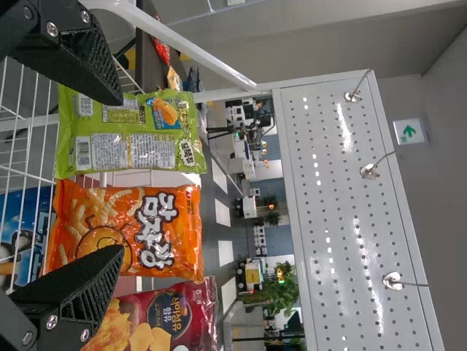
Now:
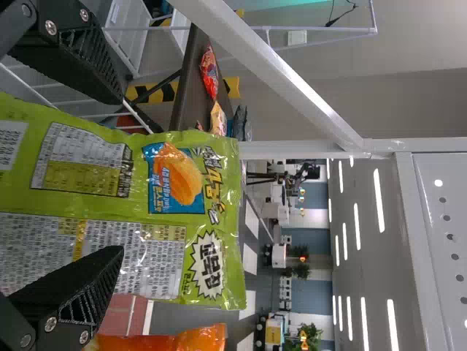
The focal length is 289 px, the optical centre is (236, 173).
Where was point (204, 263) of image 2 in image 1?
[184, 151]
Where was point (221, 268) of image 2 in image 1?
[192, 154]
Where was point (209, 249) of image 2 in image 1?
[185, 145]
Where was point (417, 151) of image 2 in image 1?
[282, 87]
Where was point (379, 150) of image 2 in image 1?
[264, 89]
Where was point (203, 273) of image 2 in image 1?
[184, 156]
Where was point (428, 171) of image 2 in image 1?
[287, 96]
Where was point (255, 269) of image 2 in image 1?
[228, 221]
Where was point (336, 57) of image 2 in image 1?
[272, 14]
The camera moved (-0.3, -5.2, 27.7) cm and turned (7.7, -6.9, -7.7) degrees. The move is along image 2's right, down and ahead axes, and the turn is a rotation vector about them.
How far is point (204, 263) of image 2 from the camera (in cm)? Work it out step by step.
Same point in image 1: (184, 151)
Lens distortion: small
With the camera's turn undone = (184, 151) rotated by (-7.7, 6.9, 7.7) degrees = (220, 186)
Parallax in y = 186 - 263 = -77 px
Pixels from centre = 186 - 173 = 13 px
Depth = (focal length * move down - pixels from centre * move ahead) / parallax = (289 * (-5.2) - 13 * 27.7) / (-77) = (-1502.8 - 360.1) / (-77) = -1862.9 / (-77) = 24.2 cm
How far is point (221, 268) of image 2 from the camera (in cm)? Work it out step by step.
Same point in image 1: (192, 154)
Lens distortion: small
With the camera's turn undone = (192, 154) rotated by (-7.7, 6.9, 7.7) degrees = (227, 189)
Parallax in y = 189 - 268 = -79 px
Pixels from centre = 189 - 173 = 16 px
Depth = (focal length * move down - pixels from centre * move ahead) / parallax = (289 * (-5.2) - 16 * 27.7) / (-79) = (-1502.8 - 443.2) / (-79) = -1946 / (-79) = 24.6 cm
